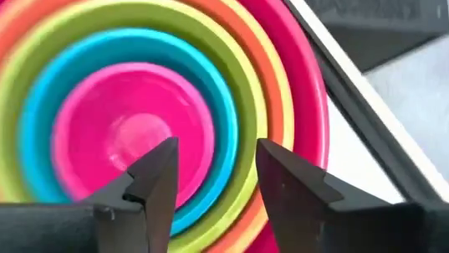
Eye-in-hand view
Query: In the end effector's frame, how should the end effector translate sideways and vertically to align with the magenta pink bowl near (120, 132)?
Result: Left by 6.8 cm, down by 4.9 cm.
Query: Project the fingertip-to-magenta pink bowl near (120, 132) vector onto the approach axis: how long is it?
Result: Approx. 11.3 cm.
